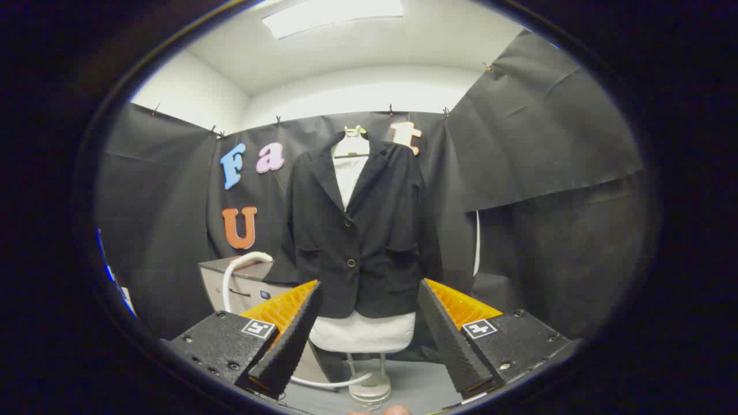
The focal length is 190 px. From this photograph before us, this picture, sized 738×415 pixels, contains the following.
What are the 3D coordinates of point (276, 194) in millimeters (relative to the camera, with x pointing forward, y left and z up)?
(999, 584, 100)

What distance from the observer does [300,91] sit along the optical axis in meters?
1.414

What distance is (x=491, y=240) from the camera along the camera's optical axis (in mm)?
795

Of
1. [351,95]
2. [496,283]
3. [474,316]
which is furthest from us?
[351,95]

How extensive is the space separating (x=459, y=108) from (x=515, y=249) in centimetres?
87.0

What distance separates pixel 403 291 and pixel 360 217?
263mm

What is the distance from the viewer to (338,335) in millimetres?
399

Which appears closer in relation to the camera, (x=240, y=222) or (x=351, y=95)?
(x=240, y=222)

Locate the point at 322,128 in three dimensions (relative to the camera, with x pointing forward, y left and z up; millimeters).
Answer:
(1045, 328, 585)

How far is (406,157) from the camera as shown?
57.4cm

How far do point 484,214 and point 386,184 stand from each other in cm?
63.4

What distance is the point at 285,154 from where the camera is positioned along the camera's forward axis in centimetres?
102.9

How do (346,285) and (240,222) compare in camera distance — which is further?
(240,222)

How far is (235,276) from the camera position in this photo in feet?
1.638

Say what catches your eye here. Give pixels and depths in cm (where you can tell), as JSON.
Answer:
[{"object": "black blazer", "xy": [360, 230], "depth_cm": 49.4}, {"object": "white dress form", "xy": [364, 333], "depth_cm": 40.6}, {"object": "metal stand", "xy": [369, 385]}, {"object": "grey floor", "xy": [426, 385]}, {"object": "white hose", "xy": [226, 279], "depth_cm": 45.8}]

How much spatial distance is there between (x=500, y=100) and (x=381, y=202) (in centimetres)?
68.9

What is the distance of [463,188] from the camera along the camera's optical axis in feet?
3.015

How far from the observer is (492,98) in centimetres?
52.0
